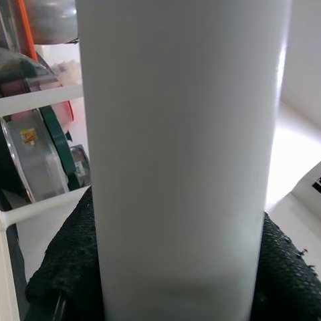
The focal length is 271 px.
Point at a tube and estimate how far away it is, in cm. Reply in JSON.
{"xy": [181, 133], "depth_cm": 5.7}
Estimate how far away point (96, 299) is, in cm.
6.0
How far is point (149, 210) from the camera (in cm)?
5.8
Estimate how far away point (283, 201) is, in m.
1.005
